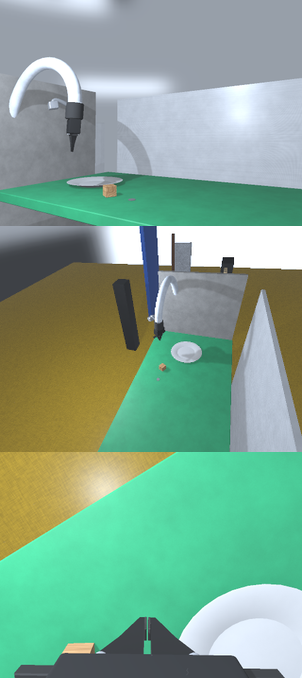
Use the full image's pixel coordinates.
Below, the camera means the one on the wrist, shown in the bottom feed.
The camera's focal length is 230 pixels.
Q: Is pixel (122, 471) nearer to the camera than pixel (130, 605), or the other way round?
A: Pixel (130, 605).
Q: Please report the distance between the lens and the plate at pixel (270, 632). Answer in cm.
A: 29.0 cm.
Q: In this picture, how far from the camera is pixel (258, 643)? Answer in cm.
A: 29.2 cm.
